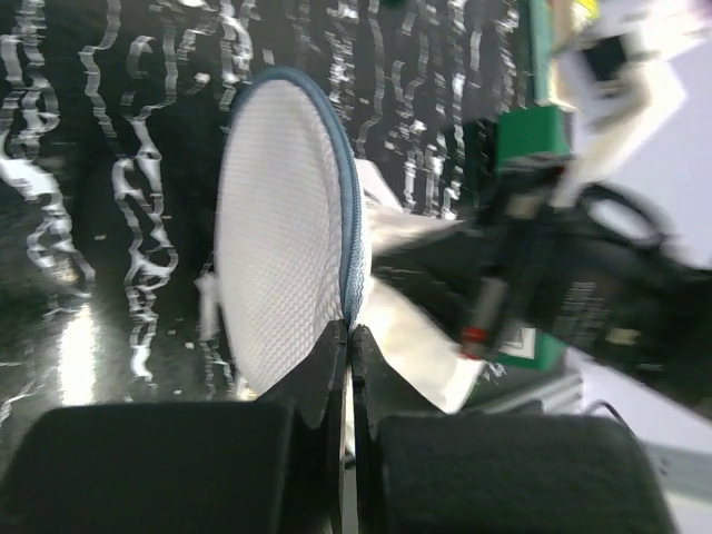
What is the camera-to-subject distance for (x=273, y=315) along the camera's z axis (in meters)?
0.19

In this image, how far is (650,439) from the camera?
758 millimetres

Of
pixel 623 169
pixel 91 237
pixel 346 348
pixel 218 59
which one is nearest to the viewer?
pixel 346 348

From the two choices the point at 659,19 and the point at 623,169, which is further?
the point at 623,169

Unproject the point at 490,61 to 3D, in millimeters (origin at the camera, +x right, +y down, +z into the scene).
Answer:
(170, -269, 553)

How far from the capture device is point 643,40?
14.6 cm

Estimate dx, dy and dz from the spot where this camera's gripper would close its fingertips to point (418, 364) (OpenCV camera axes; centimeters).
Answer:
(3.7, 3.4, 10.0)

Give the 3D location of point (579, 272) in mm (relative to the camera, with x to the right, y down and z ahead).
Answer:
(94, 0, 183)

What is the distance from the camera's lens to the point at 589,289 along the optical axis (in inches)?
7.10

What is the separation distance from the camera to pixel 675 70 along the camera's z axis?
2.394 feet

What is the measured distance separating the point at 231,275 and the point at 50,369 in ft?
0.36

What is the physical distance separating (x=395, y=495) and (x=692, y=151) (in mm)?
904

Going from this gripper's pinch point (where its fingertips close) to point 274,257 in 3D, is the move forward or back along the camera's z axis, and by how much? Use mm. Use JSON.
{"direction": "forward", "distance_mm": 42}

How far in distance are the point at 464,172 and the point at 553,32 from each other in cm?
31.6

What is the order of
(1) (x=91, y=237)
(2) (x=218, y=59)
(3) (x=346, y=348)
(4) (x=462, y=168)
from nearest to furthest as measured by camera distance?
1. (3) (x=346, y=348)
2. (1) (x=91, y=237)
3. (2) (x=218, y=59)
4. (4) (x=462, y=168)

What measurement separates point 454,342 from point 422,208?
24.4 cm

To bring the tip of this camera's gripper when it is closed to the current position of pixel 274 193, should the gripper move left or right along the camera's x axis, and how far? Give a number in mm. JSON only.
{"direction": "left", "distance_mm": 34}

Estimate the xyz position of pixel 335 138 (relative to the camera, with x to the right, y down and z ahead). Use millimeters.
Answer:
(-8, -47, 154)

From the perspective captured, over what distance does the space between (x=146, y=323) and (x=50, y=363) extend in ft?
0.17

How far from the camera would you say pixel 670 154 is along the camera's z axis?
0.73 metres

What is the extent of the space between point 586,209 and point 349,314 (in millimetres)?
126

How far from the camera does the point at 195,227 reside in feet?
0.93

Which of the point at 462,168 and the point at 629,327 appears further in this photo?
the point at 462,168

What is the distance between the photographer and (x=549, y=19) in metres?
0.64

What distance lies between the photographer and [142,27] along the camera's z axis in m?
0.26

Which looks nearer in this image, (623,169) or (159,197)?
(159,197)

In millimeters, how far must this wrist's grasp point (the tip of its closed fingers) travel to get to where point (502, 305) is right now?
85
